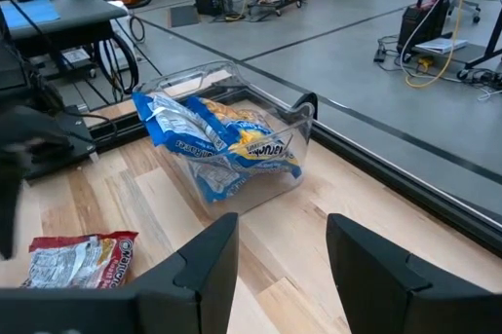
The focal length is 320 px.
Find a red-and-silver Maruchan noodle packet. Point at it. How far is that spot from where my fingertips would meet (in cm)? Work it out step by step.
Where the fingertips would meet: at (283, 229), depth ~ 10.9 cm
Red-and-silver Maruchan noodle packet: at (81, 262), depth ~ 32.9 cm
Ahead = object depth - fingertip depth = 32.9 - 10.9 = 22.0 cm
Right of the fingertips ~ -18.9 cm
Down from the fingertips ~ 7.2 cm
Straight-line distance = sqrt(ahead**2 + right**2 + down**2) = sqrt(22.0**2 + (-18.9)**2 + 7.2**2) = 29.9 cm
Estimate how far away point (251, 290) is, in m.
0.311
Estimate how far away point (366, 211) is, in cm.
38.2
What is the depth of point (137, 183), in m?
0.457
